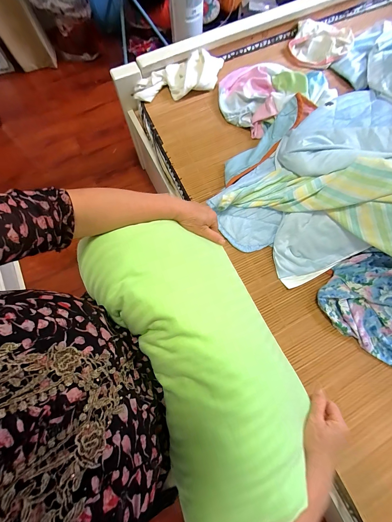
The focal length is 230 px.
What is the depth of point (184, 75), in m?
0.753
